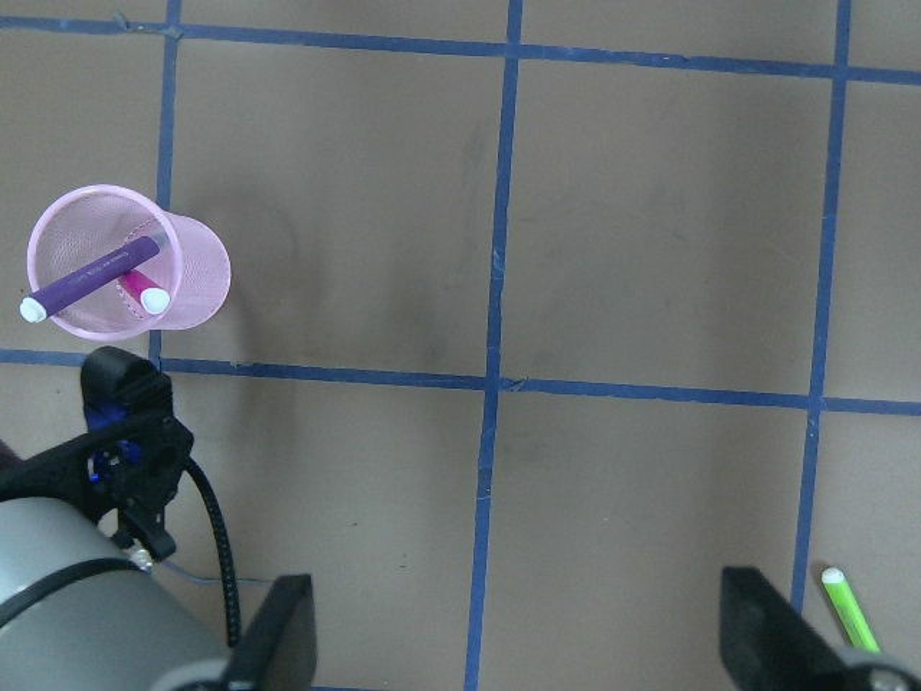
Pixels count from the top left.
Q1. Looking down the gripper's axis, how far ahead of the tips is the pink pen seen at <135, 284>?
A1. 25.4 centimeters

Q2. Looking down the gripper's axis, how far ahead of the tips is the purple pen seen at <101, 272>?
A2. 24.4 centimeters

Q3. Alignment to the pink pen seen at <135, 284>, two components please: lateral and vertical.
A3. left: 21.1 centimeters; up: 6.7 centimeters

Q4. Operator here: in the gripper camera, should I jog up or down to aim at the purple pen seen at <101, 272>?
A4. up

Q5. Side offset from my fingertips to the purple pen seen at <101, 272>?
A5. left: 22.7 centimeters

